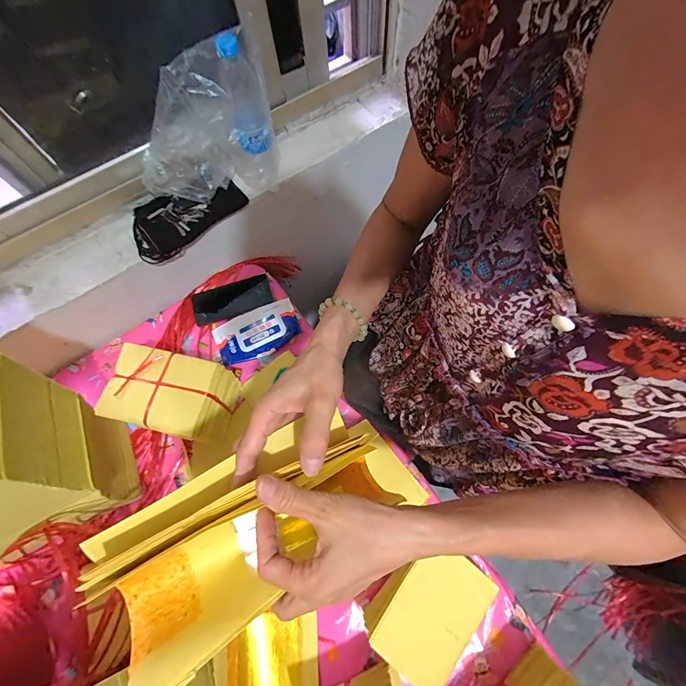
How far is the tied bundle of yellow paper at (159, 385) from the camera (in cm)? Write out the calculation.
Endpoints: (112, 377), (233, 410)
Real size ≈ 21.7 cm
Size in the image = sqrt((233 - 112)^2 + (410 - 377)^2) = 125 px
Focal length ≈ 340 px
Depth = focal length * real size / size in the image = 340 * 21.7 / 125 = 59.0 cm
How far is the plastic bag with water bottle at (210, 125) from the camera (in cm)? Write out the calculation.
Endpoints: (209, 37), (208, 201)
Real size ≈ 27.3 cm
Size in the image = sqrt((209 - 208)^2 + (201 - 37)^2) = 164 px
Depth = focal length * real size / size in the image = 340 * 27.3 / 164 = 56.6 cm
